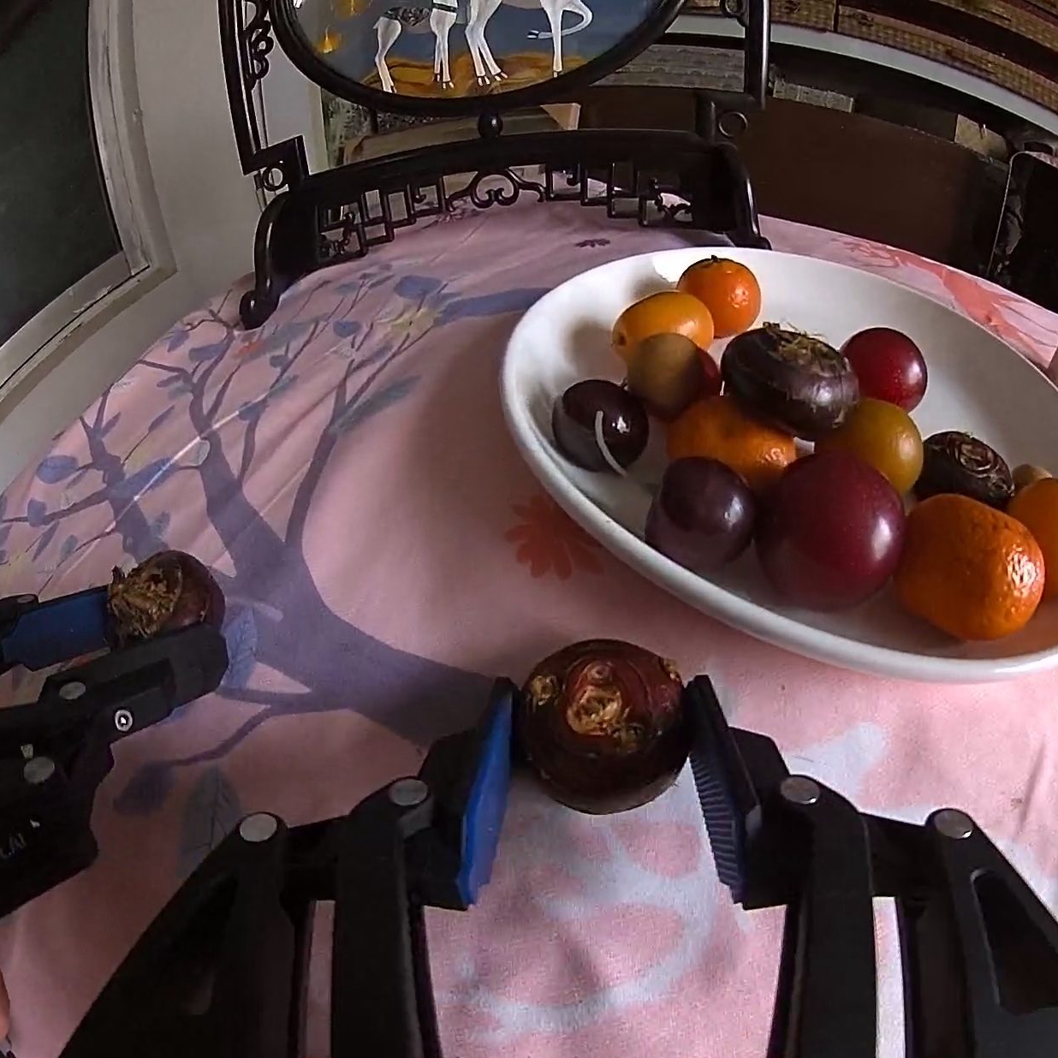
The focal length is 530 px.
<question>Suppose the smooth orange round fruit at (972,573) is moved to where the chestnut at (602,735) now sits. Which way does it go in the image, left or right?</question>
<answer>left</answer>
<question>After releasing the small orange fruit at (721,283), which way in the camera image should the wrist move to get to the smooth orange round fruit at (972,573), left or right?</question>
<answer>right</answer>
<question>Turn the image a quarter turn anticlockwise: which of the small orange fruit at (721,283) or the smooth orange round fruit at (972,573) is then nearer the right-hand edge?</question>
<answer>the smooth orange round fruit</answer>
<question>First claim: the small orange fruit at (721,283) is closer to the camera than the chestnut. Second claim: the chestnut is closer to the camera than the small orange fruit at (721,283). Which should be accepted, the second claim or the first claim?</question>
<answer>the second claim</answer>
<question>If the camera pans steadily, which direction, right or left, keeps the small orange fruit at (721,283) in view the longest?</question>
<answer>right</answer>
